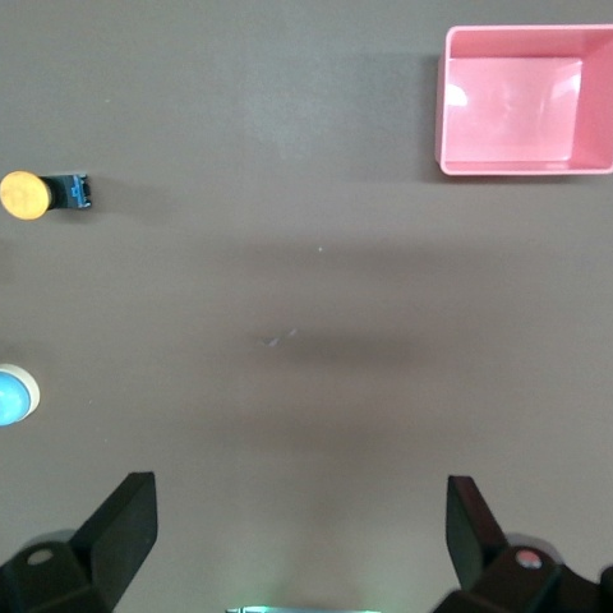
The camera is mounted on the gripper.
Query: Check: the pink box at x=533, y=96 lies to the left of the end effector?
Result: no
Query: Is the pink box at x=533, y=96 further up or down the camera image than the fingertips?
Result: up
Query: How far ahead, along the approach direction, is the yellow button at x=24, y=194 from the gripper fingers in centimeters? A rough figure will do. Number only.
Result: 25
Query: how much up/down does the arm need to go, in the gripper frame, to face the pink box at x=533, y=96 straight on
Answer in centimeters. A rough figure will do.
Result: up 22
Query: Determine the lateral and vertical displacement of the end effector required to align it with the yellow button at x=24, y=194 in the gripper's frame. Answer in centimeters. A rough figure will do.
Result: left 24, up 12
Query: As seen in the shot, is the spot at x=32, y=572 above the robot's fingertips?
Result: no
